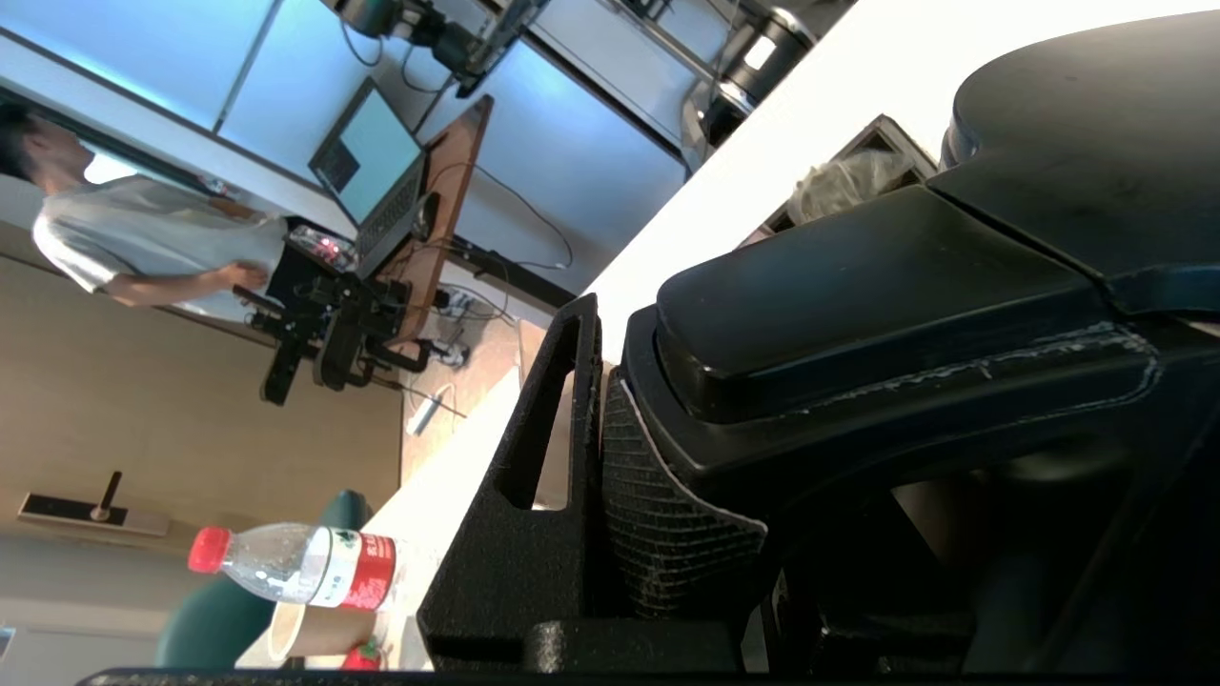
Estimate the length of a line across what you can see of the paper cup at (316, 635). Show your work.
Physical size ~ 10.2 cm
Edge pixels: (269, 630), (366, 641)
Size in pixels = sqrt((366 - 269)**2 + (641 - 630)**2) = 98 px
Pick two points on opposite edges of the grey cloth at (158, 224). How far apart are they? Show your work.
Physical size ~ 25.5 cm
Edge pixels: (154, 180), (164, 275)
Size in pixels = sqrt((164 - 154)**2 + (275 - 180)**2) = 96 px
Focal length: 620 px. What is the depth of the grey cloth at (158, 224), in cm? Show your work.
Depth = focal length * physical size / size in pixels = 620 * 25.5 / 96 = 164.7 cm
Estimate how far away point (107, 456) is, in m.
2.048
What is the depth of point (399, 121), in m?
1.367
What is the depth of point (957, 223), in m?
0.078
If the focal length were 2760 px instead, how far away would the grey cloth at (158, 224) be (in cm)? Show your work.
Depth = focal length * physical size / size in pixels = 2760 * 25.5 / 96 = 733.1 cm
